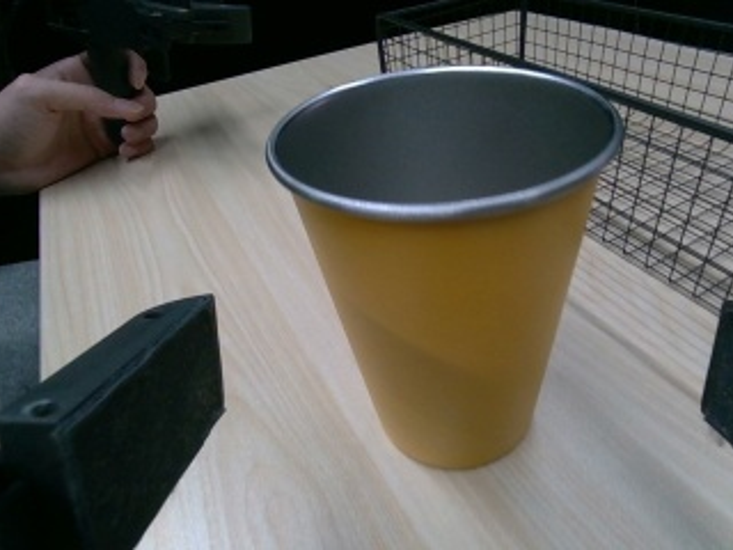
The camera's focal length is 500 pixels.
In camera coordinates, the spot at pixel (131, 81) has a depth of 38.8 cm.
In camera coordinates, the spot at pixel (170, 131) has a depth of 45.9 cm.
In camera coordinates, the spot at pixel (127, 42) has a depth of 34.2 cm.
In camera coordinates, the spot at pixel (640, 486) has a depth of 15.3 cm.
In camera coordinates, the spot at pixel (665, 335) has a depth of 19.9 cm.
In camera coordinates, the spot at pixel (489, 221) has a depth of 9.2 cm.
